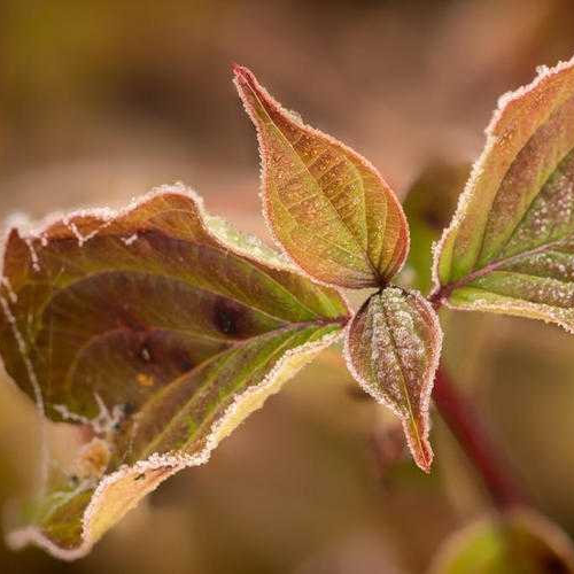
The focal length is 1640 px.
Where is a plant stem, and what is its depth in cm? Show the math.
Position in the image: (475, 442)
Opposite edges: (436, 370), (513, 505)
Span in the image = sqrt((513 - 436)^2 + (505 - 370)^2) = 155 px
True span ≈ 1.8 cm
Depth = focal length * true span / span in the image = 1640 * 1.8 / 155 = 19.0 cm
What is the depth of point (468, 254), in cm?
16.1
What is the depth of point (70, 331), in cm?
16.9
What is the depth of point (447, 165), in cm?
19.5
